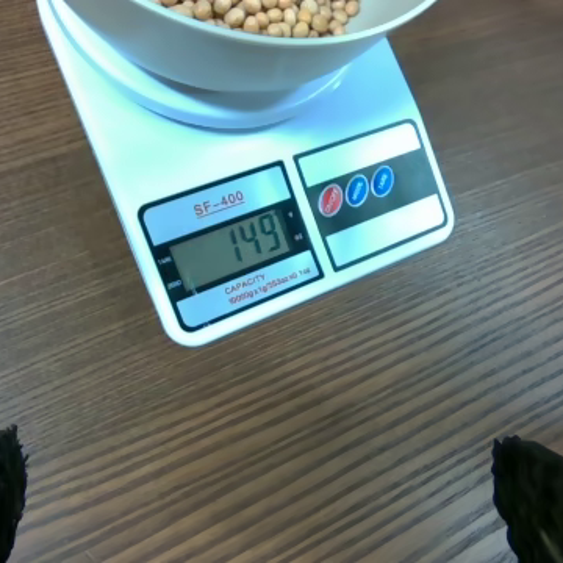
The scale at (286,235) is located 14.0 cm from the end effector's fingertips.
